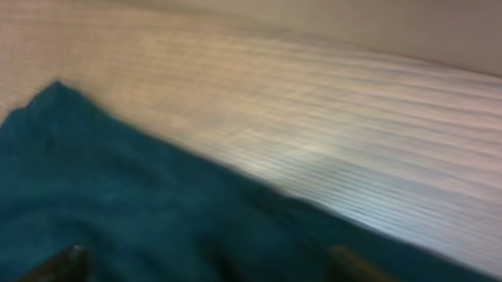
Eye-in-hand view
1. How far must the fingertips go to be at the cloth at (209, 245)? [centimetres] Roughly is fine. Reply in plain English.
Measured from the fingertips, the cloth is 10 cm away.
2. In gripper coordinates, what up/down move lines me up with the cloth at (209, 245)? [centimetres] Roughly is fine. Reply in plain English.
For the arm to point straight at the cloth at (209, 245), its up/down shift in the gripper frame is 7 cm down.
